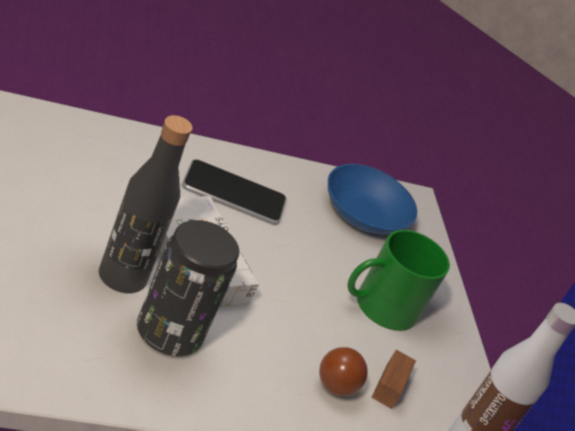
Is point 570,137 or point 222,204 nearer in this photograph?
point 222,204

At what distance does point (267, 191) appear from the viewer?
150.3 cm

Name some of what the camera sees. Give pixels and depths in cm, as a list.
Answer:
- mug (396, 285): 134.8 cm
- bottle (517, 377): 117.8 cm

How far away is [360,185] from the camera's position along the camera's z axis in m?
1.59

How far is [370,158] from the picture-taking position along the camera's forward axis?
116.37 inches

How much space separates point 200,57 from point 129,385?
196.7 cm

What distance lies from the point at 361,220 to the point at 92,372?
1.550ft

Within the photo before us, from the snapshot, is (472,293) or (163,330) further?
(472,293)

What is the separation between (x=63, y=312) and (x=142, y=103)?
5.274 ft

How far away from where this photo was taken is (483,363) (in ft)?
4.61

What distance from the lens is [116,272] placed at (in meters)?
1.25

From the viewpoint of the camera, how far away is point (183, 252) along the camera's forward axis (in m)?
1.14

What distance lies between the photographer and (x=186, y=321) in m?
1.18

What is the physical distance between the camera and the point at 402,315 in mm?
1374

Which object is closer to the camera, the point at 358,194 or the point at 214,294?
the point at 214,294

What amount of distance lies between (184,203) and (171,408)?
0.30 m

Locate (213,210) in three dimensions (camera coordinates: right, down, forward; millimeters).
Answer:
(-95, -6, 1385)

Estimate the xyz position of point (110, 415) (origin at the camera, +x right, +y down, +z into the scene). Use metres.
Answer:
(-0.185, 0.208, 1.130)
